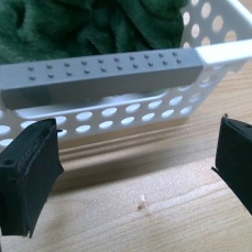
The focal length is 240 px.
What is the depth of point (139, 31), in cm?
16.3
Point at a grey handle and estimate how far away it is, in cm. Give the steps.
Pixel: (100, 75)
Endpoints: (0, 88), (203, 67)
Apparent size = sqrt((203 - 0)^2 + (88 - 67)^2) = 204 px
Actual size: about 7.9 cm
Depth = focal length * actual size / apparent size = 240 * 7.9 / 204 = 9.3 cm
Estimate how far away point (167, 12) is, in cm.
15.0
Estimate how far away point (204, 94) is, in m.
0.147
